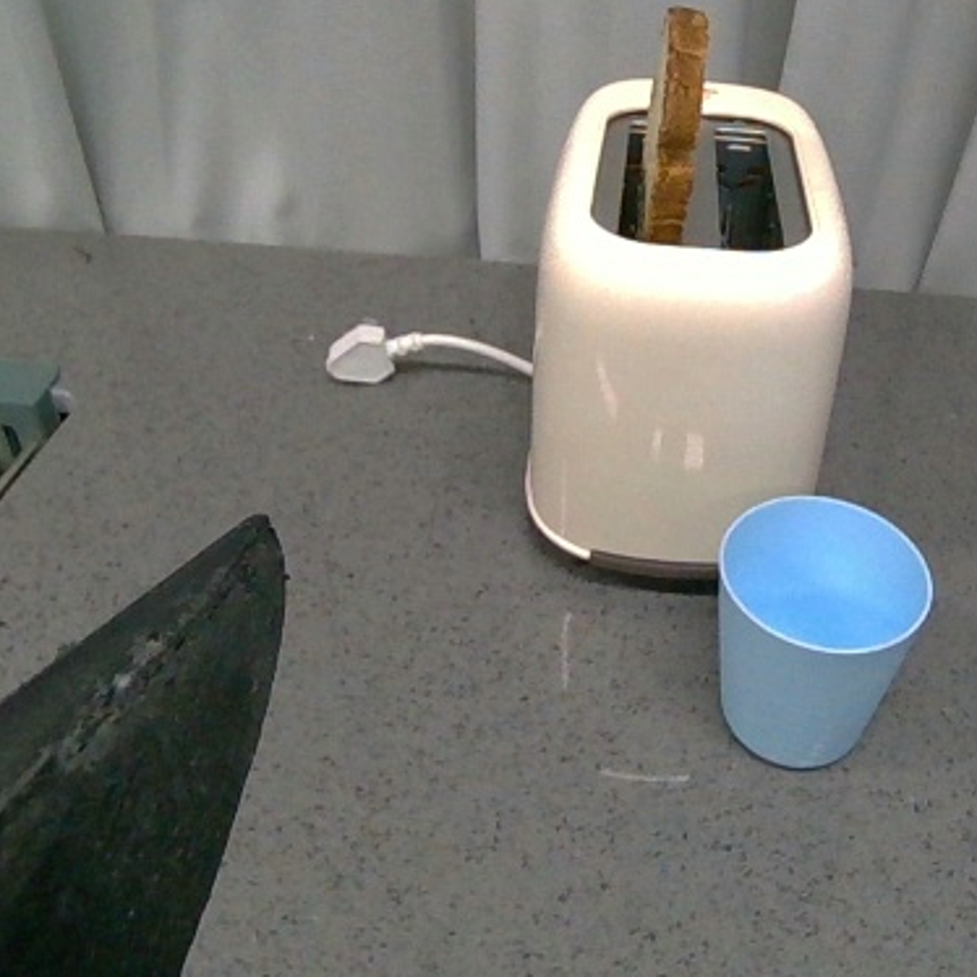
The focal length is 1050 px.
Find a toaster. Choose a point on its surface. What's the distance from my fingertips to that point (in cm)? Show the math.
Where the fingertips would meet: pixel (721, 554), depth: about 10.2 cm
Toaster: pixel (688, 356), depth: about 40.6 cm
Forward = object depth - fingertip depth = 40.6 - 10.2 = 30.4 cm
Right of the fingertips: about 1.8 cm
Down from the fingertips: about -2.2 cm
Distance = sqrt(forward^2 + right^2 + down^2) = sqrt(30.4^2 + 1.8^2 + (-2.2)^2) = 30.5 cm
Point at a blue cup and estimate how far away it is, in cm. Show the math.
Location: (829, 591)
Edges: (825, 500), (825, 764)
Apparent size = 764 - 500 = 264 px
Physical size: about 10.0 cm
Depth = focal length * physical size / apparent size = 1050 * 10.0 / 264 = 39.8 cm
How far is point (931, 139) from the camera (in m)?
0.67
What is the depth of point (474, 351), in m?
0.60
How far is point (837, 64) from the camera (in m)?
0.63
